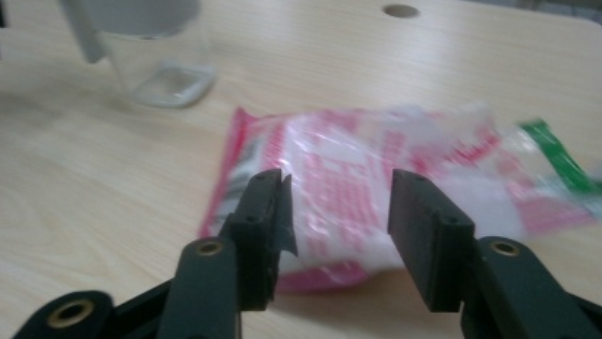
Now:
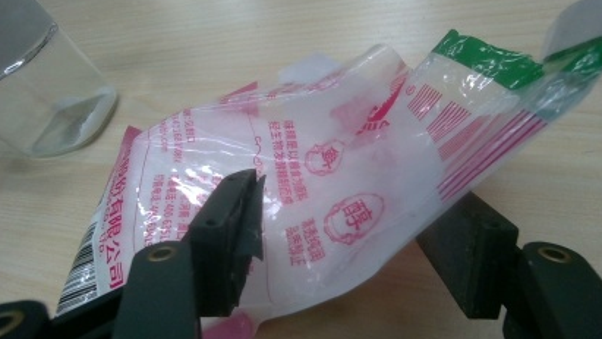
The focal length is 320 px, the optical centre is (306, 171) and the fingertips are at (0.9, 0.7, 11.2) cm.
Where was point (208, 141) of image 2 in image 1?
[339, 135]
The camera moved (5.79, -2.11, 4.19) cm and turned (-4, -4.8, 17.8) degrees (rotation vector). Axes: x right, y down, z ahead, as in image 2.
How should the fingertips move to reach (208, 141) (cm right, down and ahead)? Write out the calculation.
Match in image 1: (339, 135)
Lens distortion: small
Corrected for the turn = (339, 135) rotated by (4, 4.8, -17.8) degrees = (350, 99)
Shift in x = 350 - 208 = 142 px
Pixels from centre = 350 - 306 = 44 px
Depth = (focal length * move right - pixels from centre * move ahead) / shift = (320 * 5.79 - 44 * 4.19) / 142 = (1852.8 - 184.36) / 142 = 1668.44 / 142 = 11.7 cm
Right of the camera = (x - centre x) * depth / focal length = (208 - 306) * 11.7 / 320 = -3.6 cm
Down from the camera = (y - centre y) * depth / focal length = (141 - 171) * 11.7 / 320 = -1.1 cm
From the fingertips = (right, down, depth) - fingertips = (-3.6, -1.1, 11.7) - (0.9, 0.7, 11.2) = (-4.5, -1.8, 0.5) cm
Between the fingers? maybe
